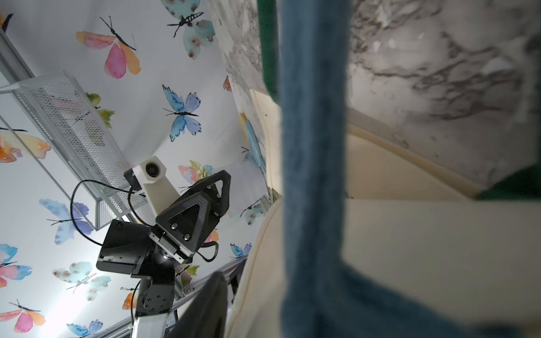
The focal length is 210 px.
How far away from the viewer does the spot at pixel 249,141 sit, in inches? approximately 19.6 in
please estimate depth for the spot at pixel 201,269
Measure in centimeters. approximately 79.4 cm
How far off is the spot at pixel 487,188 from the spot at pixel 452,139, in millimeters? approximately 21 mm
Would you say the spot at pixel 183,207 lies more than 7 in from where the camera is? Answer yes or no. yes
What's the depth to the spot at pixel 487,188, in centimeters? approximately 8.0 cm
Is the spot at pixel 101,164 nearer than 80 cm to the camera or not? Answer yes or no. yes
